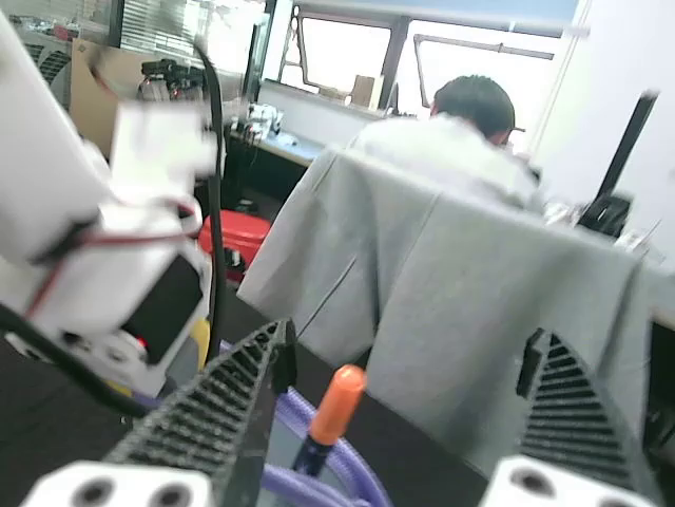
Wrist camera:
> Checking: how far is the point at (466, 344) from my camera right now in inches?
24.9
> Camera distance of the point at (657, 130) in inches?
71.8
> Determine whether the point at (158, 452) or the point at (52, 430) is closer to the camera.
point at (158, 452)
> What's the depth to the point at (390, 35) in inches?
99.5
